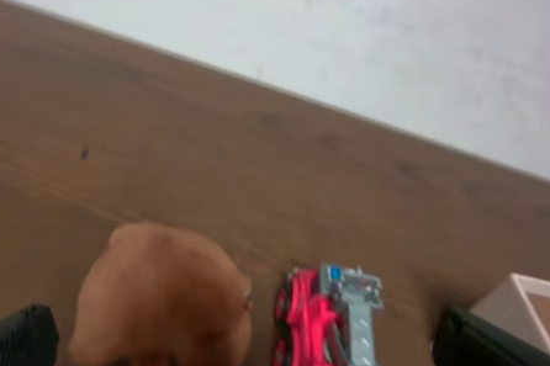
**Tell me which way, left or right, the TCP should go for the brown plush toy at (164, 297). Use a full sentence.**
To bring the tool in line with the brown plush toy at (164, 297), nudge it left.

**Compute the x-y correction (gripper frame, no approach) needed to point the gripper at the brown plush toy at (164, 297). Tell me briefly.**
Move 4.0 centimetres left and 7.8 centimetres down.

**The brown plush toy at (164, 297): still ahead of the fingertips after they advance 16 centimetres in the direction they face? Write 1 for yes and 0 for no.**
0

